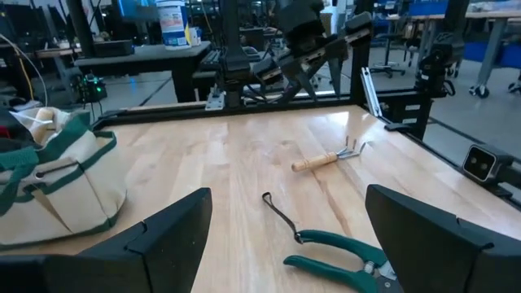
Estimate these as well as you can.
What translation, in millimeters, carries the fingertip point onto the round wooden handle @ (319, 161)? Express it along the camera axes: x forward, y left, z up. (347, -88, -2)
